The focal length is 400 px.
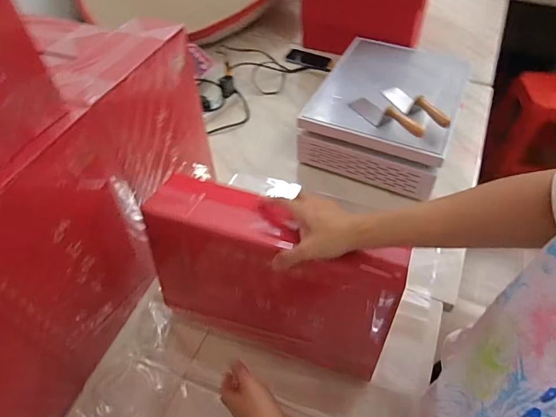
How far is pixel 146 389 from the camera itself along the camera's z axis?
653 mm

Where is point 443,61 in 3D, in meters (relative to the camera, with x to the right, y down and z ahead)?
(0.468, -0.412, 1.081)

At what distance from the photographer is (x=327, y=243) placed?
452 millimetres

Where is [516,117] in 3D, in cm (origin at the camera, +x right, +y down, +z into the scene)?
(103.6, -39.1, 164.6)

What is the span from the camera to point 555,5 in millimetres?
1682

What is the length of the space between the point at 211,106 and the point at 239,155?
0.19m

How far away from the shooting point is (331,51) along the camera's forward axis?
1.30 meters

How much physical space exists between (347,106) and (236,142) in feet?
0.98

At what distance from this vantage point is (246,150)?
1.00 m

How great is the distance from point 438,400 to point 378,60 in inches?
33.48

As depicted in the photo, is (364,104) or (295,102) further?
(295,102)

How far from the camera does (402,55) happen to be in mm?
1048

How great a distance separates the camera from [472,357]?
1.248 ft

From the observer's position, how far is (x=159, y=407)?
643mm

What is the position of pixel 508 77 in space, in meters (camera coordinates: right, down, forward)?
(1.113, -0.629, 1.832)

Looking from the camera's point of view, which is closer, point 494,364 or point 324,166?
point 494,364

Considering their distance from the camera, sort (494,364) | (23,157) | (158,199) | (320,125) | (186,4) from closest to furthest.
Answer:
(494,364)
(23,157)
(158,199)
(320,125)
(186,4)

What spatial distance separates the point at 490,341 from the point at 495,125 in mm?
1589

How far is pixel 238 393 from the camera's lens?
496 millimetres

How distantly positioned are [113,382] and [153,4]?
159.4 cm

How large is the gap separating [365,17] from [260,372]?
3.418 feet

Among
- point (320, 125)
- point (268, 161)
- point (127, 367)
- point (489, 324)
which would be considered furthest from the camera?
point (268, 161)

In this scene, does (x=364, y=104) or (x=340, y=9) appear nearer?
(x=364, y=104)
